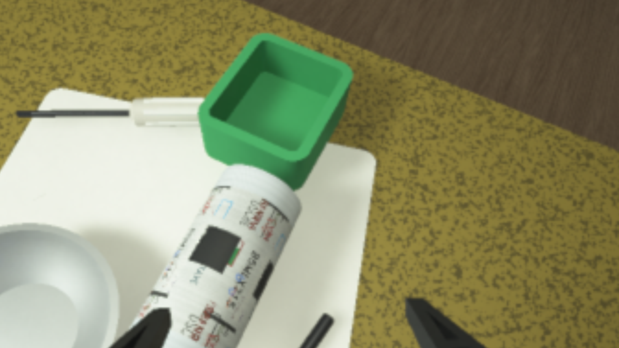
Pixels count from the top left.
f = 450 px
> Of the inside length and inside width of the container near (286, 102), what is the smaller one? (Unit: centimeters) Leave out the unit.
6.3
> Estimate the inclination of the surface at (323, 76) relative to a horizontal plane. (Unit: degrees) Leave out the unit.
90
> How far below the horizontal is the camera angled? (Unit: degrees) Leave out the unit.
58
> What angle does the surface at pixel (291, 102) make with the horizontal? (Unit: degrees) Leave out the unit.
0
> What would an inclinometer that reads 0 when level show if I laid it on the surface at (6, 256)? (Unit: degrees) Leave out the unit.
41
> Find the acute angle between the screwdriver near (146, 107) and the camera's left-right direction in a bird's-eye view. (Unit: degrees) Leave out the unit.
5
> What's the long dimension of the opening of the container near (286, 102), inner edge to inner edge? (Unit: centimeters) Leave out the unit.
7.6
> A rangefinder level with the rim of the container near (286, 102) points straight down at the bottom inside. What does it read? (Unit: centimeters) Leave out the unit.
3.0
